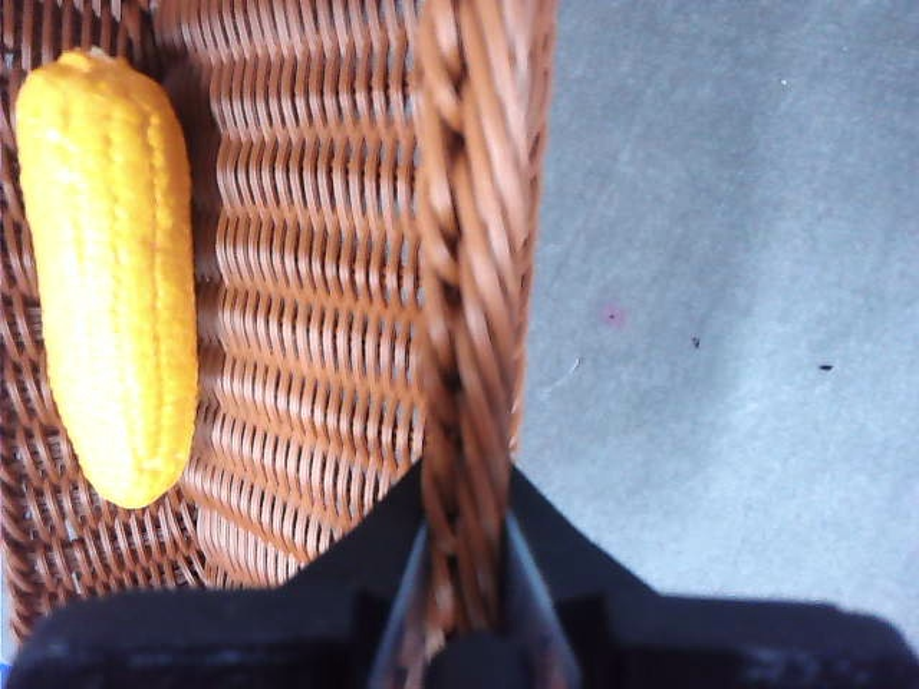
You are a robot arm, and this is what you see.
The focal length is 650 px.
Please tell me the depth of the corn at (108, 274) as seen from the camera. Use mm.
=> 185
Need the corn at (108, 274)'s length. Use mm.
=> 136
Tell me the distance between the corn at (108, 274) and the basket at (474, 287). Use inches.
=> 5.5
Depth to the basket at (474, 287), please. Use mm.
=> 93
